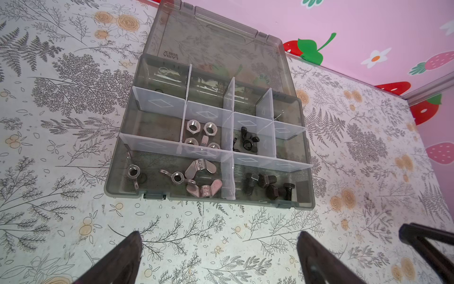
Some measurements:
Estimate how far the opened lid seen at (221, 44) sits to the left or right of the gripper tips. [centimetres]
Answer:
Right: 0.8 centimetres.
What direction, left or right, puts the gripper in line with the thin dividers seen at (228, 98)?
Answer:
Right.
Give me the range from the camera to the opened lid seen at (221, 44). [centimetres]
Answer:
36.6 centimetres.
What distance along the pointing axis separates the jaws from the thin dividers seen at (228, 98)? [centimetres]
Answer:
22.6 centimetres.
